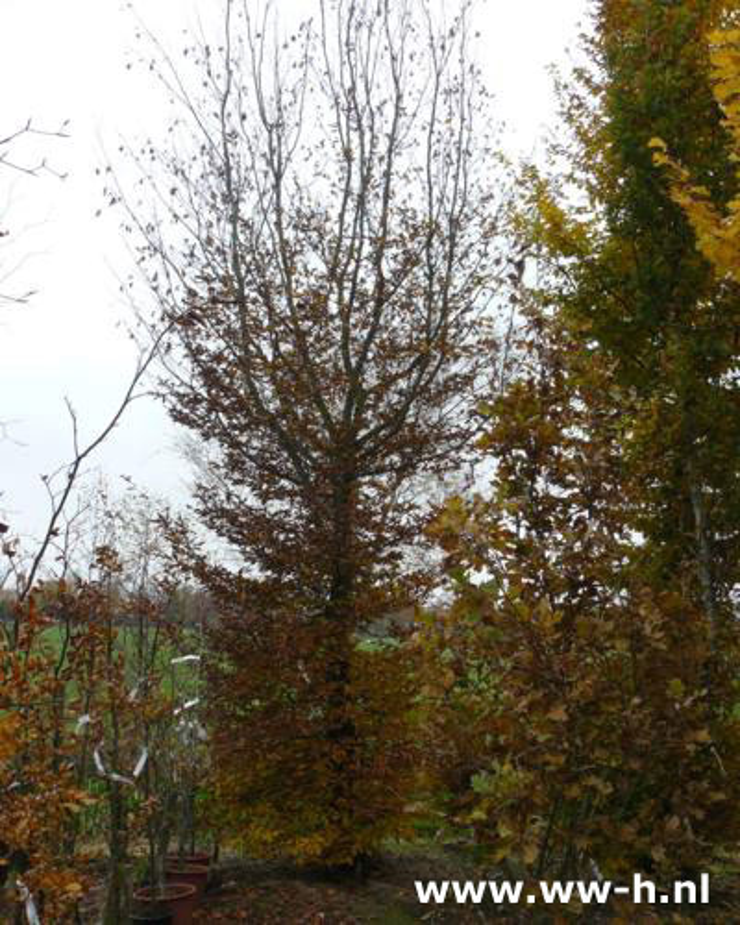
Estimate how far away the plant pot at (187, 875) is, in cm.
639.6
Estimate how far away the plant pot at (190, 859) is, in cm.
705.1
